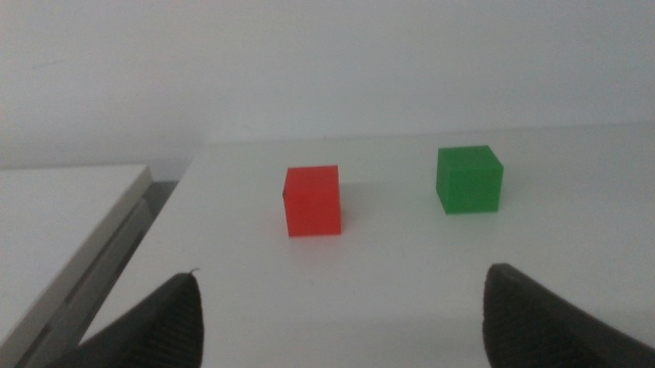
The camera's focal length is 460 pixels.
Q: The spot at pixel (x=243, y=52) closer than 0.9 meters to the lens?
[A] No
[B] Yes
A: [B]
Q: How far does the red cube seen at (x=311, y=201) lie from the point of view of this shot?
[A] 0.425 meters
[B] 0.614 meters
A: [A]
Q: Quick one: depth of the spot at pixel (x=159, y=135)?
[A] 0.309 meters
[B] 0.649 meters
A: [B]
Q: Distance of the spot at pixel (x=159, y=135) relative to the red cube seen at (x=311, y=201)?
[A] 0.163 meters
[B] 0.328 meters
[C] 0.660 meters
[D] 0.081 meters
A: [B]
Q: Range to the spot at pixel (x=82, y=286)?
[A] 0.430 meters
[B] 0.157 meters
[C] 0.260 meters
[D] 0.095 meters
A: [A]
Q: depth of the spot at pixel (x=313, y=336)
[A] 0.192 meters
[B] 0.330 meters
A: [B]
